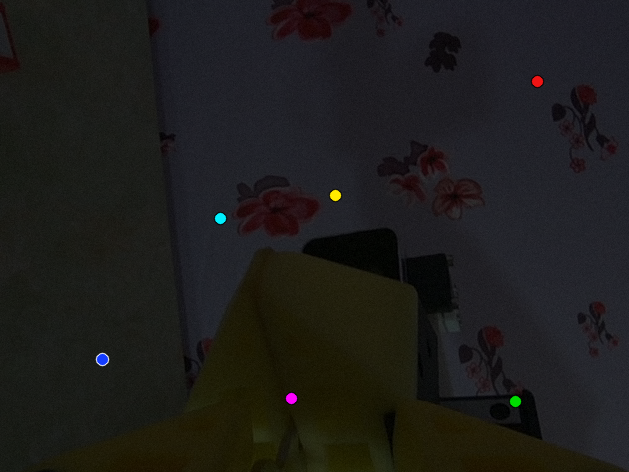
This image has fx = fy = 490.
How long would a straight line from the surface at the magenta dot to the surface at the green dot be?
9.2 centimeters
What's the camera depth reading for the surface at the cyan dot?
67.6 centimeters
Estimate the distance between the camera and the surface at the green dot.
15.3 centimeters
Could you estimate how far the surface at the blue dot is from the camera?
43.3 centimeters
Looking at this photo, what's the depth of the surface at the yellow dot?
66.4 centimeters
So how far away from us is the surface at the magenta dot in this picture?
9.6 centimeters
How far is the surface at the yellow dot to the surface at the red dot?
31.1 centimeters
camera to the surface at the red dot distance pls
64.9 centimeters
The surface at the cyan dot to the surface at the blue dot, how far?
28.3 centimeters
